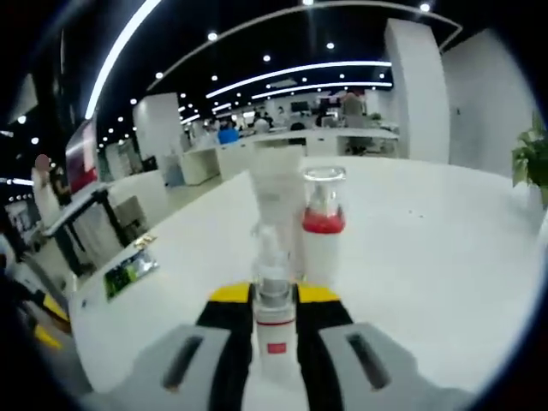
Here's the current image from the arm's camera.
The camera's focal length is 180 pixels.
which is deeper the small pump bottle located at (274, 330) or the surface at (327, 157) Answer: The surface at (327, 157).
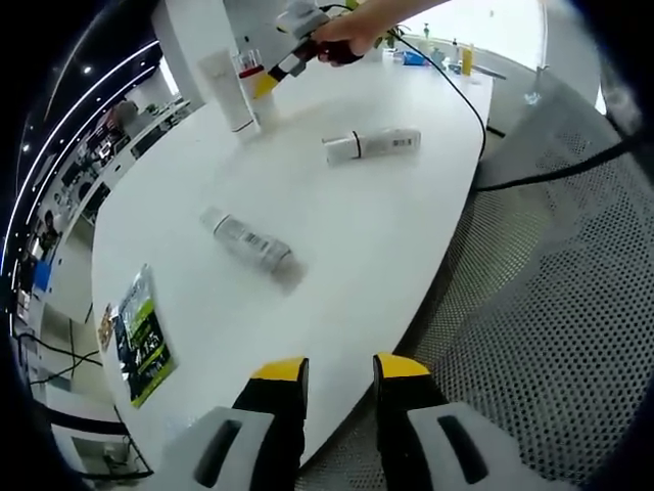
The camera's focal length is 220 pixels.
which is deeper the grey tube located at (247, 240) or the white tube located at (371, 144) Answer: The white tube.
